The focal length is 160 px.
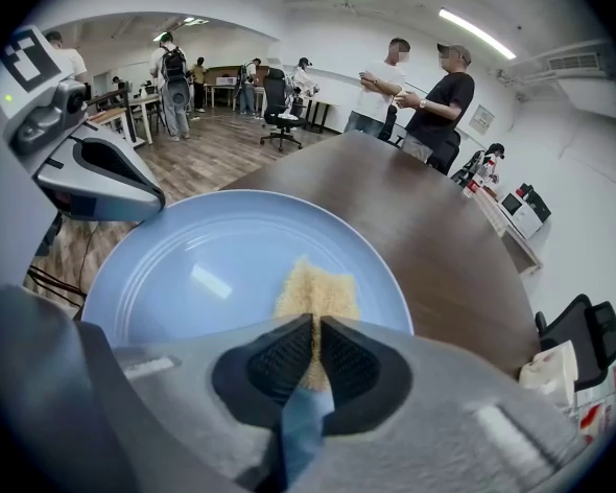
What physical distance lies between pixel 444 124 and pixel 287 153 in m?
1.950

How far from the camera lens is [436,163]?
1.440 meters

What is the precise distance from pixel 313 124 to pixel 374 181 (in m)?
4.157

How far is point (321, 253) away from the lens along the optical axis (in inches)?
6.36

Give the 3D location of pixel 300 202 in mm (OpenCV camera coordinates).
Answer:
(-9, -48, 165)

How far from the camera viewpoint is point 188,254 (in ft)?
0.434

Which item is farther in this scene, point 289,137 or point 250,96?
point 250,96

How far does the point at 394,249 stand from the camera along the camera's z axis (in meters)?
0.202

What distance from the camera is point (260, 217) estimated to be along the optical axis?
0.169m

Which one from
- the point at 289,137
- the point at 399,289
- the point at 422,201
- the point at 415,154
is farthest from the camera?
the point at 289,137

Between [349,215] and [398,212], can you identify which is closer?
[349,215]

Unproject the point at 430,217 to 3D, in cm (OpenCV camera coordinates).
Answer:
(27.0, -6.1, 29.1)

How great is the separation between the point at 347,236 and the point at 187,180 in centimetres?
185.5

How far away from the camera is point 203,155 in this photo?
1672 mm

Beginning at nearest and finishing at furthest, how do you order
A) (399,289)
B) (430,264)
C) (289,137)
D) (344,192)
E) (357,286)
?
(399,289)
(357,286)
(430,264)
(344,192)
(289,137)

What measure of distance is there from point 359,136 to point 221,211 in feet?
2.622

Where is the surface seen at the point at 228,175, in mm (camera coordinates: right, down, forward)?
(-854, -739, 1492)

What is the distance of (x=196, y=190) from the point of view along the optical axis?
1.269 metres

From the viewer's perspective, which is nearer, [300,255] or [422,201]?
[300,255]

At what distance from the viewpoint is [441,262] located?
0.208 m

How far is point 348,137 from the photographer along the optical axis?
1.892 ft

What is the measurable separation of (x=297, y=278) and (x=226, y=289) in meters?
0.062

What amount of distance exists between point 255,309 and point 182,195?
1.614 meters
